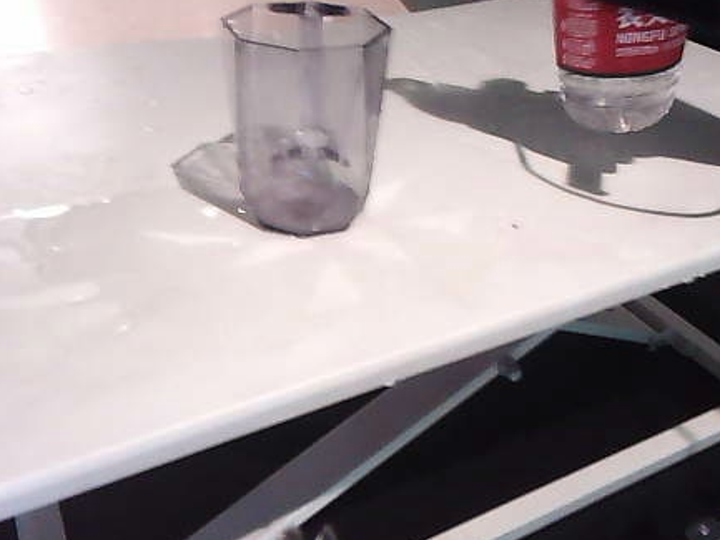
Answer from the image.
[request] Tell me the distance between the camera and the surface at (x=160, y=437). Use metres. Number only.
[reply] 0.283
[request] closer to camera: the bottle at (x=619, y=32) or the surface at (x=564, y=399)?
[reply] bottle at (x=619, y=32)
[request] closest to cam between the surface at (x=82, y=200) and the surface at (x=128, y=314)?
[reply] surface at (x=128, y=314)
